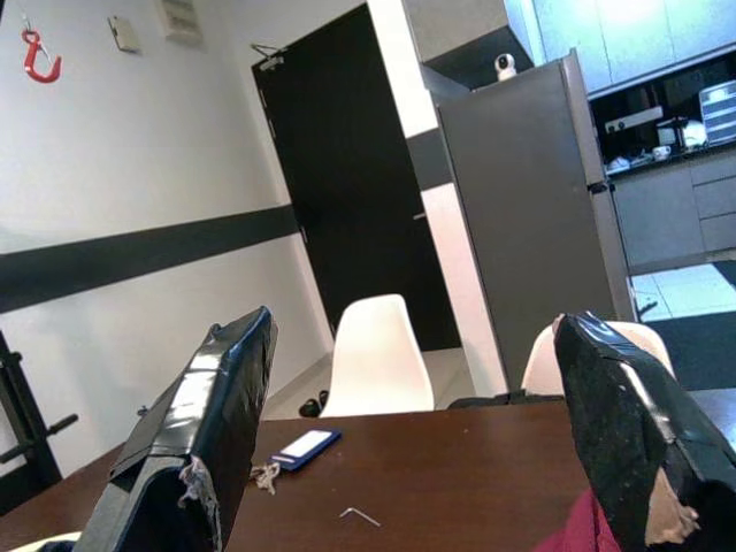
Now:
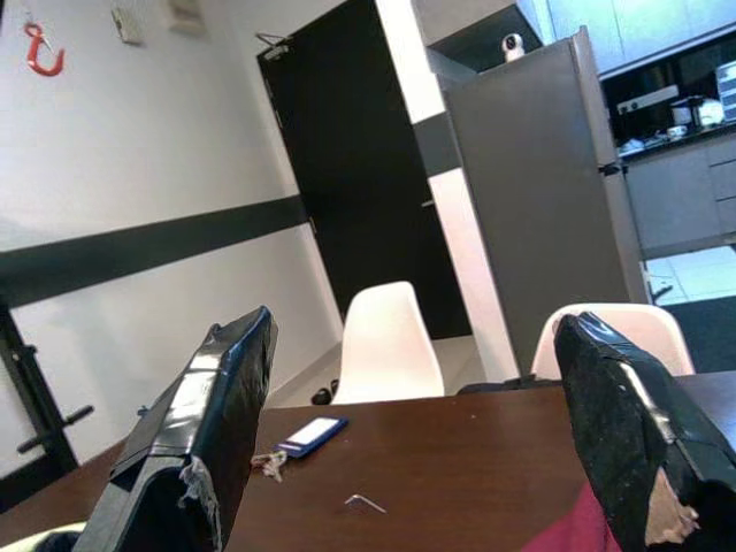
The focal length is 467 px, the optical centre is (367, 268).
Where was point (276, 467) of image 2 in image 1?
[269, 479]
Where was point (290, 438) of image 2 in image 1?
[283, 450]
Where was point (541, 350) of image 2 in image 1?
[530, 365]
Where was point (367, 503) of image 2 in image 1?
[362, 516]
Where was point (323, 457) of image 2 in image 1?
[316, 470]
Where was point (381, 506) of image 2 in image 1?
[375, 520]
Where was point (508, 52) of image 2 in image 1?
[501, 71]
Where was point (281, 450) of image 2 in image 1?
[274, 462]
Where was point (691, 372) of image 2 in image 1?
hidden
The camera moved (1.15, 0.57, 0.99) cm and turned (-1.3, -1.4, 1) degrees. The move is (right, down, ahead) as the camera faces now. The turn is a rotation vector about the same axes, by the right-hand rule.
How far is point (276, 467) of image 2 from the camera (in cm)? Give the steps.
Same point in image 1: (269, 479)
Lens distortion: small
Corrected for the turn = (269, 479) rotated by (1.3, 1.4, -1) degrees = (285, 467)
Disparity in x = 285 - 276 = 9 px, too small to triangulate
Depth by eye ≈ 64.4 cm
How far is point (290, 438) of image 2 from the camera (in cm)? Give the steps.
Same point in image 1: (283, 450)
Lens distortion: small
Corrected for the turn = (283, 450) rotated by (1.3, 1.4, -1) degrees = (298, 439)
Disparity in x = 298 - 290 = 8 px, too small to triangulate
Depth by eye ≈ 70.2 cm
